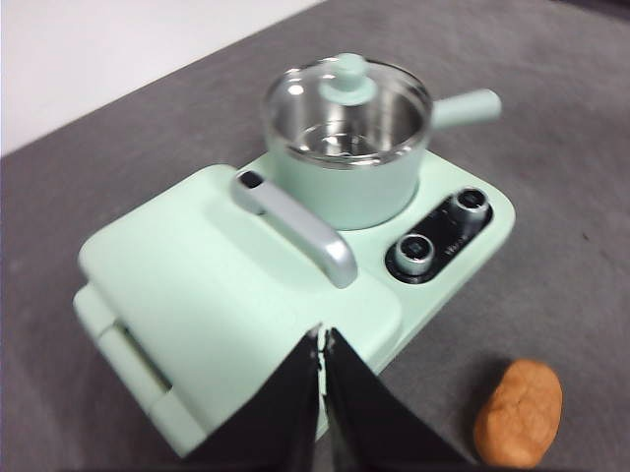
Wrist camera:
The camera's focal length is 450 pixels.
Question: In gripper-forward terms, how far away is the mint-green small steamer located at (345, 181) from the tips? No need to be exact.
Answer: approximately 26 cm

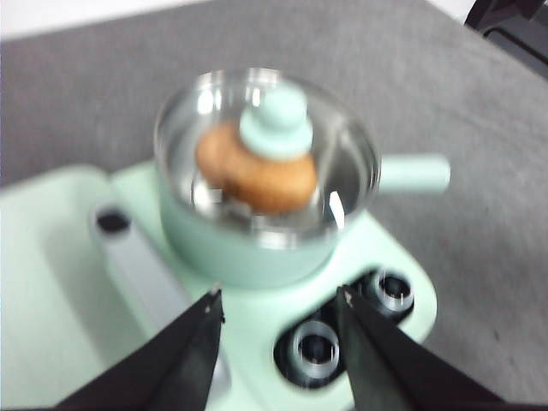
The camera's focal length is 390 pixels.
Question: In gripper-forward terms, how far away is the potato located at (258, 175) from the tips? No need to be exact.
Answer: approximately 15 cm

